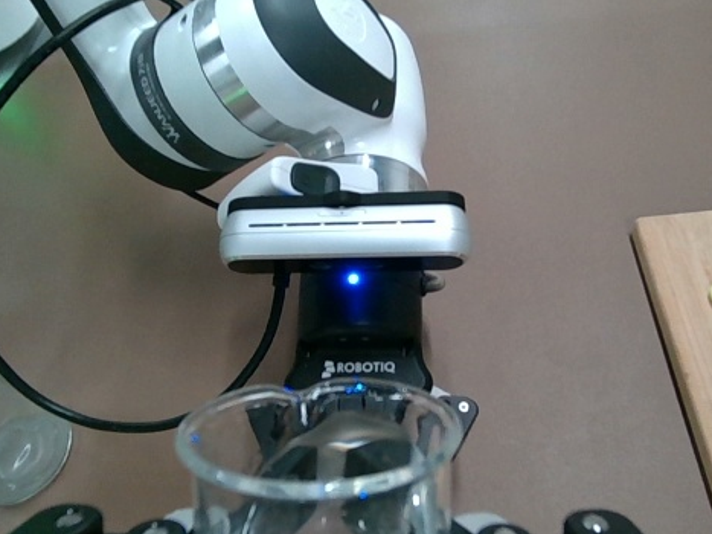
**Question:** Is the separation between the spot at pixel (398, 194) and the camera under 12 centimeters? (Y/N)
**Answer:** N

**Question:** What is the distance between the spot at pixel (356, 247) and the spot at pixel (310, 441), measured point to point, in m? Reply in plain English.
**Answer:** The actual distance between the spot at pixel (356, 247) and the spot at pixel (310, 441) is close to 0.107 meters.

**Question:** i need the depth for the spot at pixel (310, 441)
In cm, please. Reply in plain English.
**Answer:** In camera coordinates, the spot at pixel (310, 441) has a depth of 15.3 centimeters.

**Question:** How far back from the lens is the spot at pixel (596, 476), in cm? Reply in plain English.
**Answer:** The spot at pixel (596, 476) sits 35.1 centimeters from the camera.

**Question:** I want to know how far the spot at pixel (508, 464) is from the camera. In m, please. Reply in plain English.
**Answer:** The z-distance from the camera to the spot at pixel (508, 464) is 0.364 meters.

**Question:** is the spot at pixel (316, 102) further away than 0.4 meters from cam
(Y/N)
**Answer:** N

